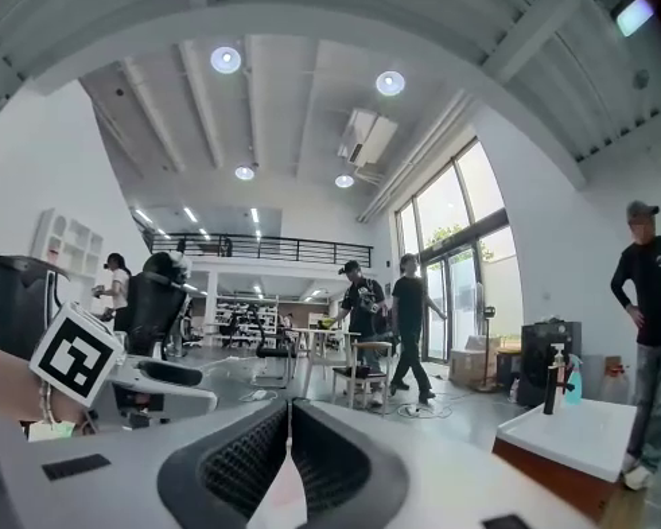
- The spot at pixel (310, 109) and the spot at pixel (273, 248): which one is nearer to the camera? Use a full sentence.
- In the depth comparison of the spot at pixel (310, 109) and the spot at pixel (273, 248), the closer one is the spot at pixel (310, 109).
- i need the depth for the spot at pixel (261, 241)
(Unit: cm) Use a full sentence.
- The camera sees the spot at pixel (261, 241) at a depth of 653 cm.
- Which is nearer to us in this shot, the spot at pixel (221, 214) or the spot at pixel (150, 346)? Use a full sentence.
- For the spot at pixel (221, 214) versus the spot at pixel (150, 346), closer to the camera is the spot at pixel (150, 346).
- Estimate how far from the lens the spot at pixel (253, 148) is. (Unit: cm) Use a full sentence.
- The camera sees the spot at pixel (253, 148) at a depth of 562 cm.
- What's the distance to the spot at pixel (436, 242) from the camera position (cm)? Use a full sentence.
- The estimated depth of the spot at pixel (436, 242) from the camera is 483 cm.
